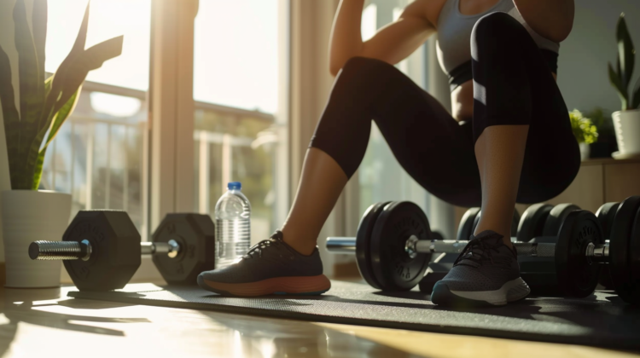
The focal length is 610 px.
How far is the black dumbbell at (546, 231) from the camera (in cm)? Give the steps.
Edge pixels: (559, 203), (536, 293)
Physical size: about 23.6 cm
Size in the image = sqrt((559 - 536)^2 + (293 - 203)^2) = 93 px
Distance from the camera = focal length * physical size / size in the image = 610 * 23.6 / 93 = 154.8 cm
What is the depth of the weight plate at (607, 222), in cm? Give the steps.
Edge pixels: (616, 201), (605, 239)
Physical size: about 9.2 cm
Size in the image = sqrt((616 - 605)^2 + (239 - 201)^2) = 40 px
Distance from the camera = focal length * physical size / size in the image = 610 * 9.2 / 40 = 140.3 cm
